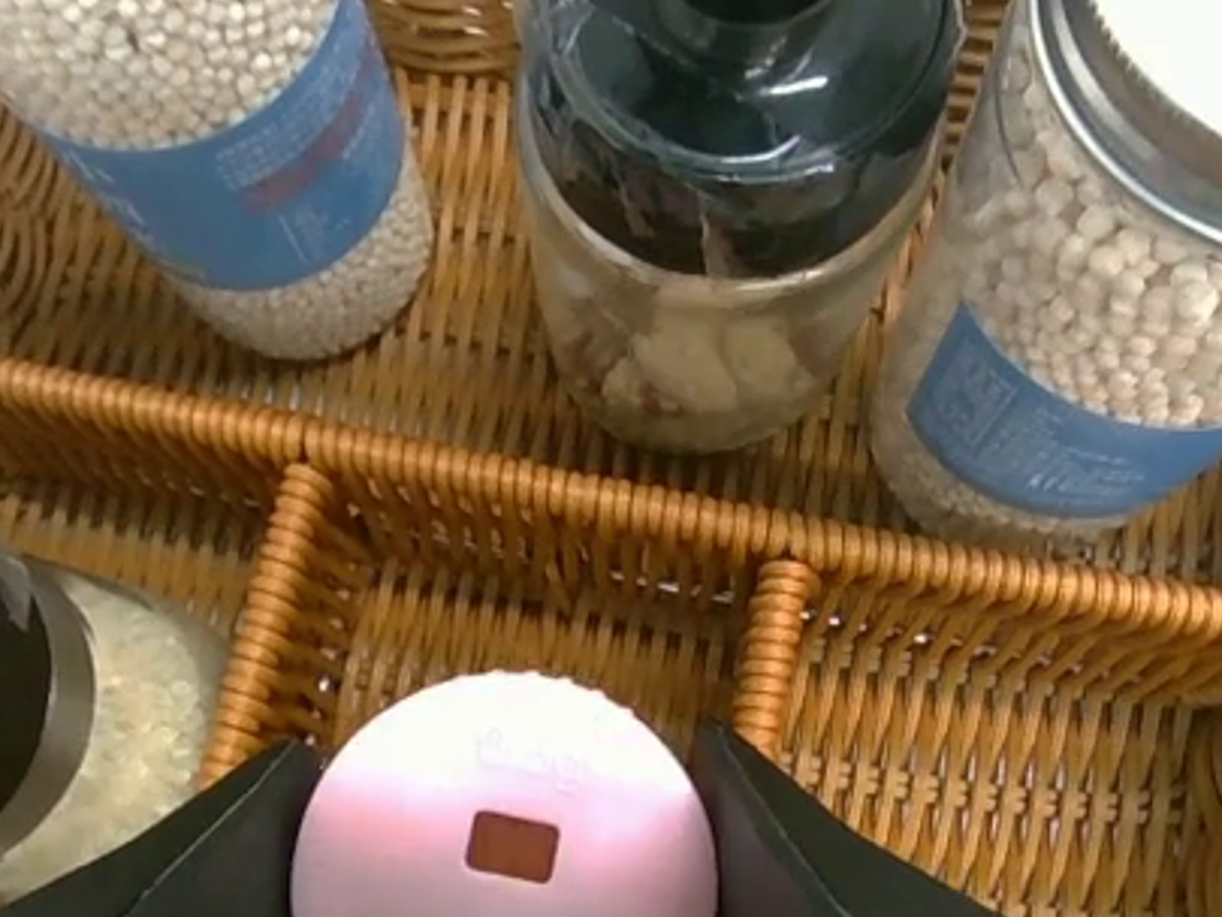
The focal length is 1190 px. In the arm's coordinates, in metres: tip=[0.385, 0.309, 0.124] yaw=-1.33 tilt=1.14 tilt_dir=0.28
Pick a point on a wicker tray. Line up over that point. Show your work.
Wicker tray: pixel (1187, 749)
Spot straight below the gripper: (505, 764)
Gap right in the image ≈ 0.123 m
Gap up in the image ≈ 0.012 m
Image right, in the arm's axes = (cos(yaw), sin(yaw)) = (cos(-1.33), sin(-1.33)) = (0.238, -0.971)
Image up, in the arm's axes = (-sin(yaw), cos(yaw)) = (0.971, 0.238)
Move = gap right × image right + gap up × image up = 0.123 × (0.238, -0.971) + 0.012 × (0.971, 0.238) = (0.041, -0.117) m
New position = tip + move = (0.385, 0.309) + (0.041, -0.117) = (0.426, 0.192) m
Length of the move = √(0.041² + (-0.117)²) = 0.124 m
Already lined up (within 0.02 m)? 0.124 ≥ 0.02, so no
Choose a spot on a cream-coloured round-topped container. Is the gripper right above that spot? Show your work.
Cream-coloured round-topped container: pixel (1193, 221)
Spot straight below the gripper: (505, 764)
Gap right in the image ≈ 0.071 m
Gap up in the image ≈ 0.043 m
Image right, in the arm's axes = (cos(yaw), sin(yaw)) = (cos(-1.33), sin(-1.33)) = (0.238, -0.971)
Image up, in the arm's axes = (-sin(yaw), cos(yaw)) = (0.971, 0.238)
Move = gap right × image right + gap up × image up = 0.071 × (0.238, -0.971) + 0.043 × (0.971, 0.238) = (0.059, -0.059) m
New position = tip + move = (0.385, 0.309) + (0.059, -0.059) = (0.444, 0.250) m
Length of the move = √(0.059² + (-0.059)²) = 0.083 m
Lined up (within 0.02 m)? 0.083 ≥ 0.02, so no
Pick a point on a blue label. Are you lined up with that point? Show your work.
Blue label: pixel (270, 200)
Spot straight below the gripper: (505, 764)
Gap right in the image ≈ -0.042 m
Gap up in the image ≈ 0.098 m
Image right, in the arm's axes = (cos(yaw), sin(yaw)) = (cos(-1.33), sin(-1.33)) = (0.238, -0.971)
Image up, in the arm's axes = (-sin(yaw), cos(yaw)) = (0.971, 0.238)
Move = gap right × image right + gap up × image up = -0.042 × (0.238, -0.971) + 0.098 × (0.971, 0.238) = (0.085, 0.064) m
New position = tip + move = (0.385, 0.309) + (0.085, 0.064) = (0.470, 0.373) m
Length of the move = √(0.085² + 0.064²) = 0.106 m
Lined up (within 0.02 m)? 0.106 ≥ 0.02, so no
